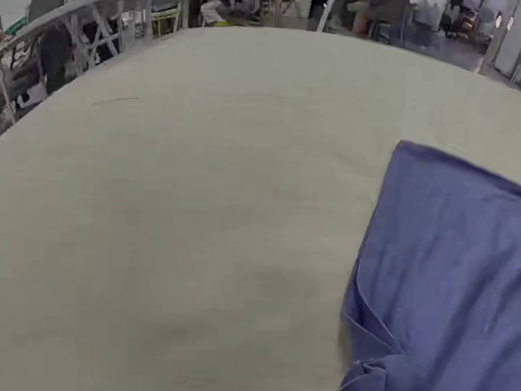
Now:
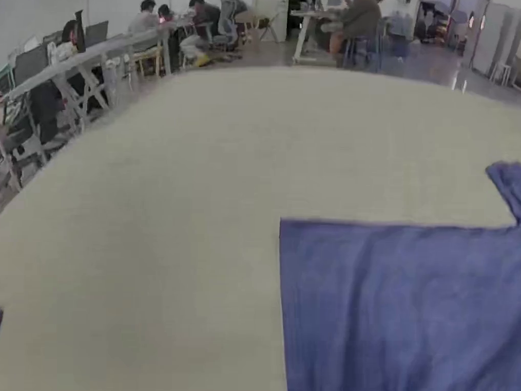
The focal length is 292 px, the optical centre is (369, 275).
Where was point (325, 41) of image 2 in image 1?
[349, 21]
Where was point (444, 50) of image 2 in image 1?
[467, 46]
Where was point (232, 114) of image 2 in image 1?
[250, 63]
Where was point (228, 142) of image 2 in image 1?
[243, 86]
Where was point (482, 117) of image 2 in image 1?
[513, 106]
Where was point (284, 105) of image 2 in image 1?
[308, 61]
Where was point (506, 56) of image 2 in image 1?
out of view
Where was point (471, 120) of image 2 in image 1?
[503, 107]
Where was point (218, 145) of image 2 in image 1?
[231, 87]
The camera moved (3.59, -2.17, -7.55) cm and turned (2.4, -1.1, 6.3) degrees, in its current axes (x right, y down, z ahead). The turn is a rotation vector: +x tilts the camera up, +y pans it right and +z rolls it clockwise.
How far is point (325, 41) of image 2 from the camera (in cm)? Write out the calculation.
In image 1: (349, 21)
Lens distortion: too large to triangulate
Estimated depth ≈ 329.1 cm
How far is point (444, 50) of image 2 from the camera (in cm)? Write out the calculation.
In image 1: (467, 46)
Lens distortion: too large to triangulate
Estimated depth ≈ 603.5 cm
